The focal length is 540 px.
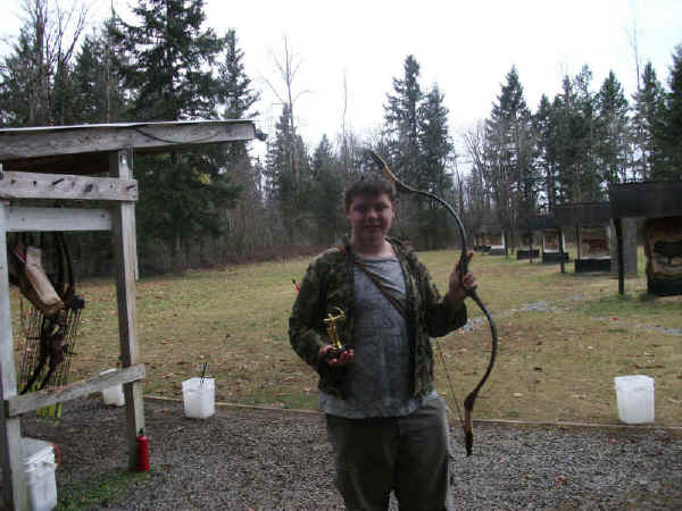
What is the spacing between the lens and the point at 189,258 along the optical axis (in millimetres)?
28141

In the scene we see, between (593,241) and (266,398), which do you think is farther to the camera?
(593,241)

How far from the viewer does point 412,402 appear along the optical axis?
2221mm

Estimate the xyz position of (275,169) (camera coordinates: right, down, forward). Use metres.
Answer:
(-5.35, -7.03, 43.91)

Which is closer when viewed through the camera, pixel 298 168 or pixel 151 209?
pixel 151 209

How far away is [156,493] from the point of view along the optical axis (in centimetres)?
372

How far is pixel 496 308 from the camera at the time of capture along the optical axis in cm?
1112

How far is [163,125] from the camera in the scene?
13.6 feet

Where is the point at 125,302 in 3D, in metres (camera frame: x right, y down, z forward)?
(-1.62, 0.35, 4.03)

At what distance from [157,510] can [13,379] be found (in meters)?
1.23

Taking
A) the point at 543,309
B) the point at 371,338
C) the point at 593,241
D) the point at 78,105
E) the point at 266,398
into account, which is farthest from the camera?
the point at 78,105

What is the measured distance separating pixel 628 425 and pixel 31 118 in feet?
64.8

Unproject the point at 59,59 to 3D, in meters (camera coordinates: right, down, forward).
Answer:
(-9.40, -6.55, 17.92)

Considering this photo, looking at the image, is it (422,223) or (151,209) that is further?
(422,223)

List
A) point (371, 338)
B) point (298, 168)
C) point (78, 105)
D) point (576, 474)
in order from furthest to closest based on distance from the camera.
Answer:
point (298, 168) → point (78, 105) → point (576, 474) → point (371, 338)

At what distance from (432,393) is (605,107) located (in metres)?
52.1

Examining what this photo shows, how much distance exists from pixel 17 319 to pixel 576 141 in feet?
138

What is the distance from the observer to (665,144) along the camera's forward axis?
33.5 meters

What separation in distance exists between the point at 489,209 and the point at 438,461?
135 feet

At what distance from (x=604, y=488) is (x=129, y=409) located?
11.1ft

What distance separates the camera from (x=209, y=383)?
515cm

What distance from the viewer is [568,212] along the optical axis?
16.5 meters

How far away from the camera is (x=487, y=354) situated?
23.7 feet
